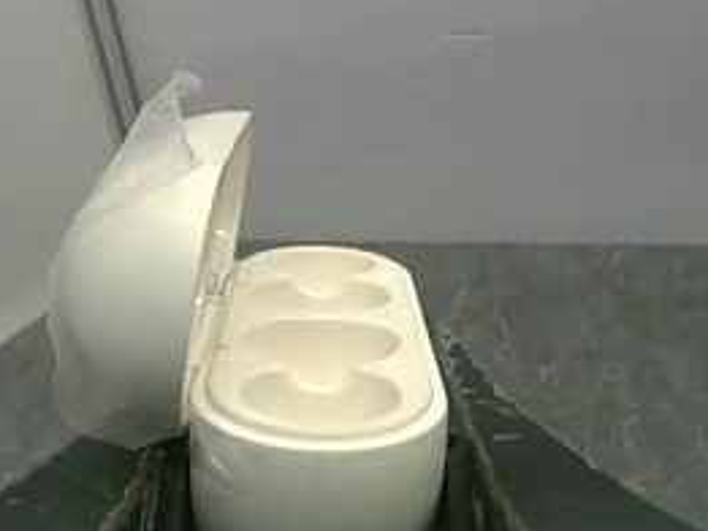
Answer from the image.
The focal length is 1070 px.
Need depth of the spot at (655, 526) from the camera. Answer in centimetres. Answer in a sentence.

From the viewpoint of this photo, the spot at (655, 526) is 8.4 cm away.

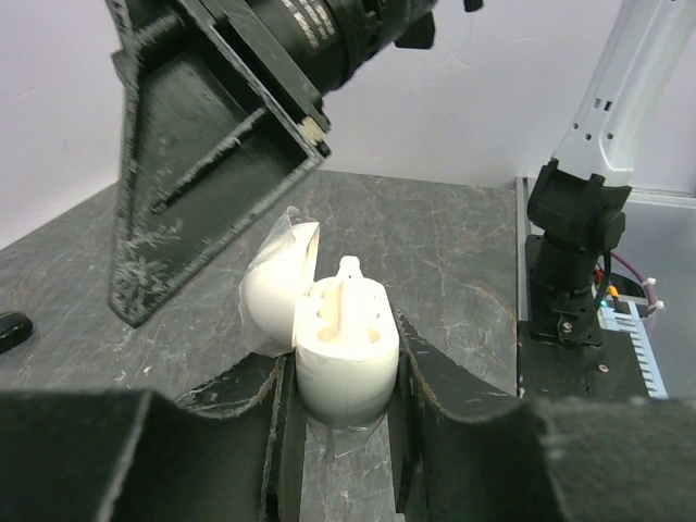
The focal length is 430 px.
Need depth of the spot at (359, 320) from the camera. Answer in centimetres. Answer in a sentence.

From the viewpoint of this photo, the spot at (359, 320) is 9.8 cm away.

